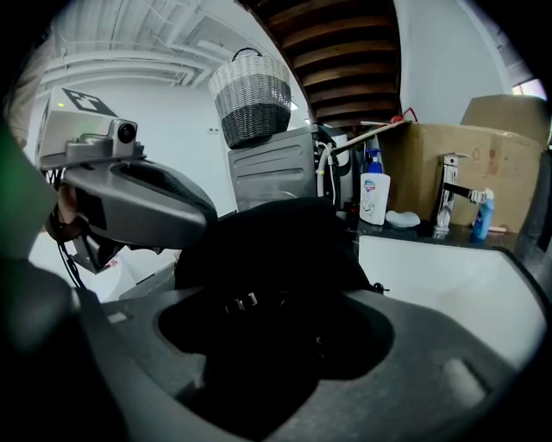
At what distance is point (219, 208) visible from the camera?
210.3cm

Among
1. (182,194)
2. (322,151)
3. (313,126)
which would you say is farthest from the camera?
(322,151)

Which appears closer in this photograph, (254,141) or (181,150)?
(254,141)

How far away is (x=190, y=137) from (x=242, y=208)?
5.345 ft

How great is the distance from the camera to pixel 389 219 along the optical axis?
0.244 meters

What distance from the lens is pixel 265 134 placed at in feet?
1.684

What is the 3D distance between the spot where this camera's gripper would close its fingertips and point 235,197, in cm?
74.5

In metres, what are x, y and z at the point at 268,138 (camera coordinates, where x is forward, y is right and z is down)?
(0.534, -0.018, -0.359)

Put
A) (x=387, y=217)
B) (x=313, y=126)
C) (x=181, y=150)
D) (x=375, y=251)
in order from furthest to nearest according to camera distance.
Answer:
(x=181, y=150) > (x=313, y=126) > (x=387, y=217) > (x=375, y=251)

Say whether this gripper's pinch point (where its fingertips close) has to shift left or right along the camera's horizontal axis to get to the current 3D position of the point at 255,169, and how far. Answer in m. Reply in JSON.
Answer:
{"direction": "left", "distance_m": 0.079}

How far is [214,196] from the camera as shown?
198.7 cm

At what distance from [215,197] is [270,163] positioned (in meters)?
1.701

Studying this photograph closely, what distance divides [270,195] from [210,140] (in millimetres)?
1855

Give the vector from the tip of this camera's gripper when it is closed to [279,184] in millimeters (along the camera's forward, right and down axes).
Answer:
(481, 40, -210)

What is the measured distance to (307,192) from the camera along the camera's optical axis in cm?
53.0

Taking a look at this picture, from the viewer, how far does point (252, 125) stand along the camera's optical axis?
1.615 feet

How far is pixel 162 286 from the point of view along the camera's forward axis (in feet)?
0.489

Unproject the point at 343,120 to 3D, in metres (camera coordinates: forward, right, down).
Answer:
(1.582, 1.090, -1.506)

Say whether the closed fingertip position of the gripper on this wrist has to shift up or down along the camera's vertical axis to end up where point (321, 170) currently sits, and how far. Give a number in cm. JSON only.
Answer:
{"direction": "up", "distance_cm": 24.0}

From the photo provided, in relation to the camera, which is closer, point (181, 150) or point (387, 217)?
point (387, 217)

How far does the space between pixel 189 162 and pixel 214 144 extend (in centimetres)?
53.6

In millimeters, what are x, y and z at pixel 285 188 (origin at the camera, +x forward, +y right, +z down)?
(582, 56, -136)

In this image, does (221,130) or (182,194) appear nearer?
(182,194)

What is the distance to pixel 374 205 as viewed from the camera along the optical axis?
0.249 m

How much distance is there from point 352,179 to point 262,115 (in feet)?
3.613

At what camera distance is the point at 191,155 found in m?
1.571

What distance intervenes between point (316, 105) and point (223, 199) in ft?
6.850
